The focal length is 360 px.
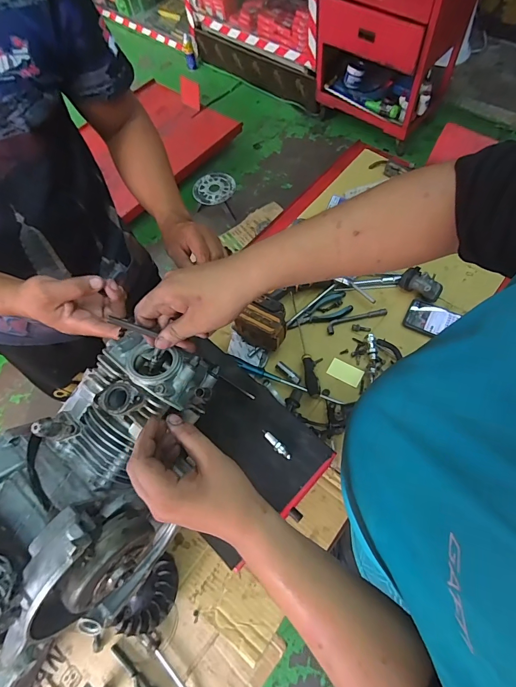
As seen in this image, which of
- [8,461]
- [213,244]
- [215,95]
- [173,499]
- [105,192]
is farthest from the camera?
[215,95]

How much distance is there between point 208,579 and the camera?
2.095ft

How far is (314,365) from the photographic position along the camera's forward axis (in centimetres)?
79.6

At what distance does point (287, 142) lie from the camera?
211.6 cm

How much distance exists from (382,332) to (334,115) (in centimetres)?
182.9

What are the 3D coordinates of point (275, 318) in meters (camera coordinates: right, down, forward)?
(0.040, -0.050, 0.757)

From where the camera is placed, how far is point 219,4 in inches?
86.20

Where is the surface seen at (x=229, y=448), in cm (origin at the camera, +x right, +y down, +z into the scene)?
(-4.4, 17.7, 60.4)

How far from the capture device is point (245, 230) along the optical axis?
1.873 m

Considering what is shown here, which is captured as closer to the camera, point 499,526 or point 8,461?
point 499,526

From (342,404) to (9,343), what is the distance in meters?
0.721

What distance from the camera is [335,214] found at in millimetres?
367

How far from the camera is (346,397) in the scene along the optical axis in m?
0.759

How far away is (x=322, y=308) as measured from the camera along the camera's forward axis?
0.857 m

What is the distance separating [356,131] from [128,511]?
2329mm

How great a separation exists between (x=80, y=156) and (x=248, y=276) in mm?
508

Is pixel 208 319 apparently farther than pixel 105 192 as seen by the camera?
No

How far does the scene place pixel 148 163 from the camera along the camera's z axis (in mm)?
670

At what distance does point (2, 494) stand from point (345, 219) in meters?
0.477

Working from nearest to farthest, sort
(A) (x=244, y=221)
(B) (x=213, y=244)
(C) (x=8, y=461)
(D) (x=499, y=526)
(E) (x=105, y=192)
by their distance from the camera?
(D) (x=499, y=526)
(C) (x=8, y=461)
(B) (x=213, y=244)
(E) (x=105, y=192)
(A) (x=244, y=221)

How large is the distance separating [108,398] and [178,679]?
522 mm

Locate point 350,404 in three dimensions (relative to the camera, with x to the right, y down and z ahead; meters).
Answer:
(0.199, 0.131, 0.746)
